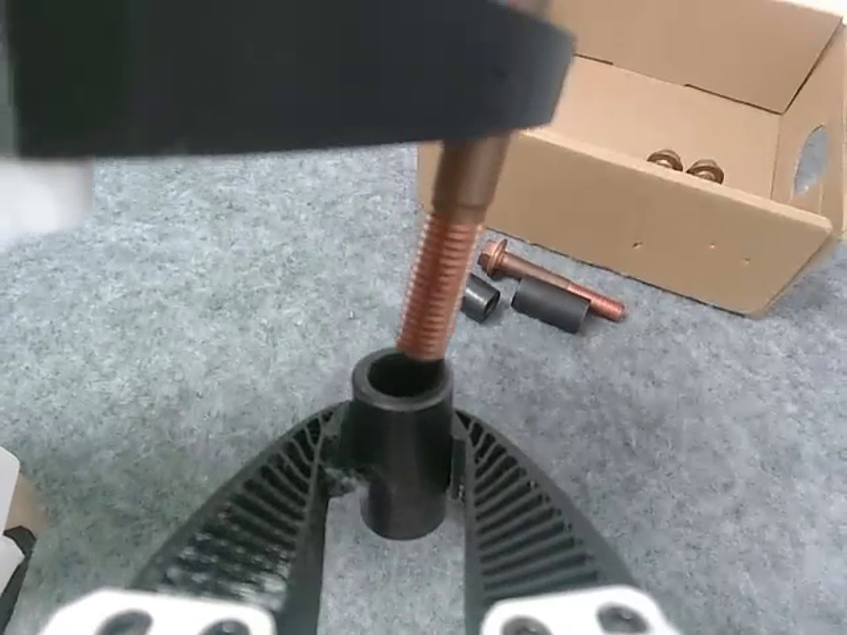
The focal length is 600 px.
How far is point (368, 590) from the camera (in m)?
0.220
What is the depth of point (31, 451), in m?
0.239
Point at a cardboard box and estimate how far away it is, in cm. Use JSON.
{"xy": [731, 82], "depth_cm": 39.0}
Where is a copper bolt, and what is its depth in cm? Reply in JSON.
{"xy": [710, 168], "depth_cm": 33.5}
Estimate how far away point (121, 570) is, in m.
0.219
